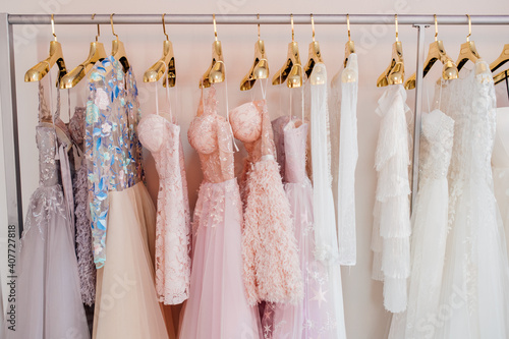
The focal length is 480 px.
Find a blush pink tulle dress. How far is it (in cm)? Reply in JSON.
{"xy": [216, 237], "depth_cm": 163.4}
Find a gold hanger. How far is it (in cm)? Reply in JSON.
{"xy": [257, 65], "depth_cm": 161.6}
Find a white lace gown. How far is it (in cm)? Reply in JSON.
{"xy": [392, 201], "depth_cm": 167.4}
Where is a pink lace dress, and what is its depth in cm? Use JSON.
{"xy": [313, 269], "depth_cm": 164.1}
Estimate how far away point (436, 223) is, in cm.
170.8
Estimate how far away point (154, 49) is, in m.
1.972
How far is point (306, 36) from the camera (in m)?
1.997
